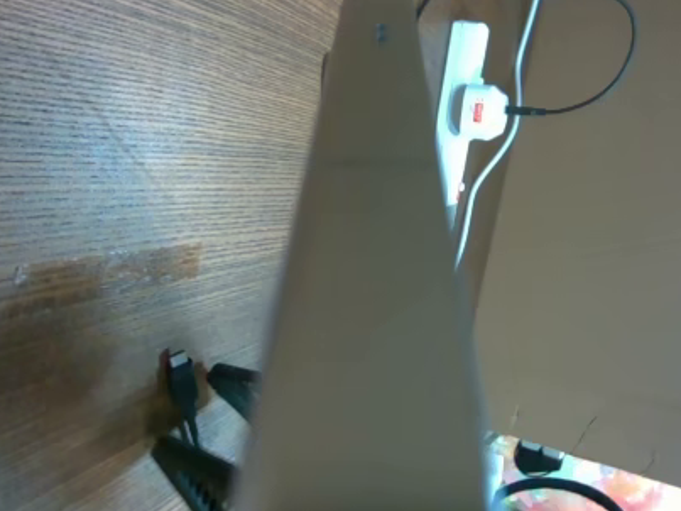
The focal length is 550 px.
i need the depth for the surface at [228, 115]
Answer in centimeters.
25.7 cm

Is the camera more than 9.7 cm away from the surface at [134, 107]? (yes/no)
Yes

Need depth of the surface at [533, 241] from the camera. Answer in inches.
36.3 in

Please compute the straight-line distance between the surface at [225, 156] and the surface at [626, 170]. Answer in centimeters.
77.5 cm

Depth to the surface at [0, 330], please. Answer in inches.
7.2 in

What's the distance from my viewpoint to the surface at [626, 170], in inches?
33.1 in

